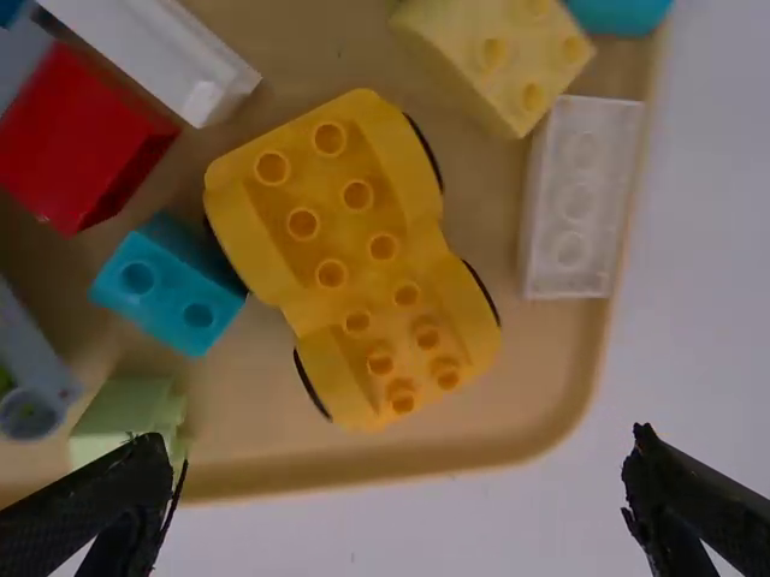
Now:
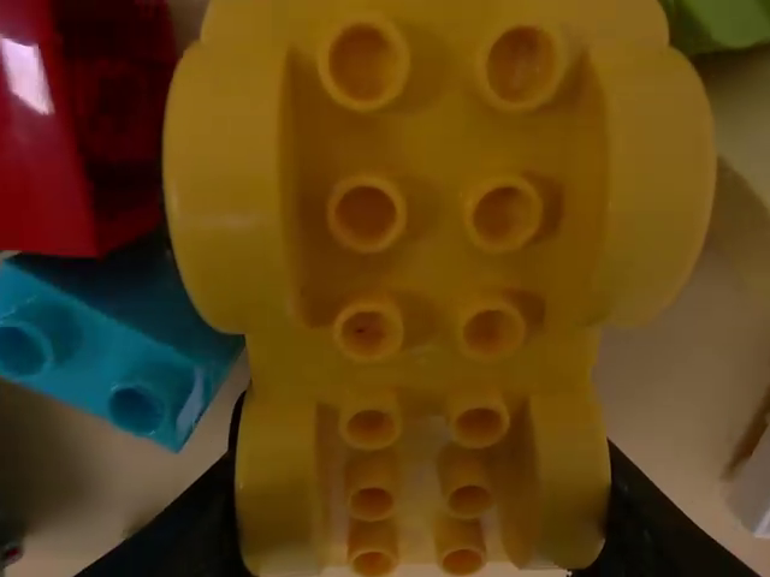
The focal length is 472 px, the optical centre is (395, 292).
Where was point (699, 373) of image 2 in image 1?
[471, 194]
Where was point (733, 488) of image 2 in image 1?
[516, 278]
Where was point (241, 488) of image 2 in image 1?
moved
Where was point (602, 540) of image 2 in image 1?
on the gripper
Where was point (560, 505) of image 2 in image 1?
on the gripper
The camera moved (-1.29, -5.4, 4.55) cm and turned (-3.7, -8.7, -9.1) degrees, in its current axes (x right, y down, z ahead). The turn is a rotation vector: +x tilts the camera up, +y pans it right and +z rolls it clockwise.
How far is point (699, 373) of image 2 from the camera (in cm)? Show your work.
Match in image 1: (471, 194)
Lens distortion: small
Corrected for the turn = (471, 194) rotated by (3.7, 8.7, 9.1) degrees = (567, 177)
Shift in y = 177 − 373 = -196 px
Pixels from centre = 177 − 292 = -115 px
Depth = (focal length × move down − pixels from centre × move ahead) / shift = (472 × (-5.4) − (-115) × 4.55) / (-196) = (-2548.8 − (-523.25)) / (-196) = -2025.55 / (-196) = 10.3 cm
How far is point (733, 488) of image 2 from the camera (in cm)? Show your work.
Match in image 1: (516, 278)
Lens distortion: small
Corrected for the turn = (516, 278) rotated by (3.7, 8.7, 9.1) degrees = (600, 272)
Shift in y = 272 − 488 = -216 px
Pixels from centre = 272 − 292 = -20 px
Depth = (focal length × move down − pixels from centre × move ahead) / shift = (472 × (-5.4) − (-20) × 4.55) / (-216) = (-2548.8 − (-91)) / (-216) = -2457.8 / (-216) = 11.4 cm
